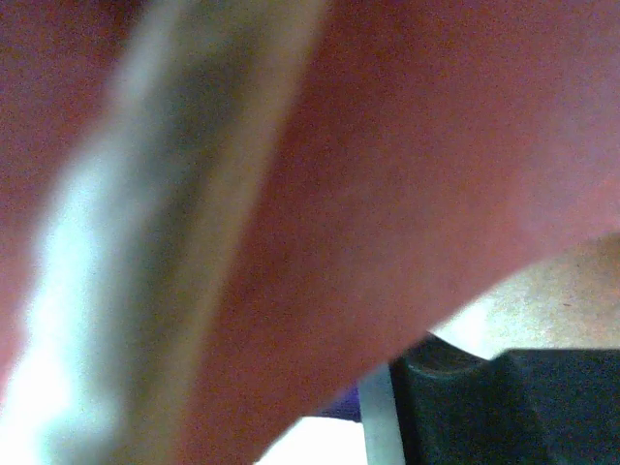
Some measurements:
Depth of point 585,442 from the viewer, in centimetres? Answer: 3.0 cm
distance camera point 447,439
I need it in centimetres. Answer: 5.2 cm
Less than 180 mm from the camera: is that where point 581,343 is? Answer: yep
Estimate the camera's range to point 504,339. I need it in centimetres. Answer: 14.6 cm
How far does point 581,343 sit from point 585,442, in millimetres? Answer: 121 mm
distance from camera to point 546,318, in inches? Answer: 5.4 in
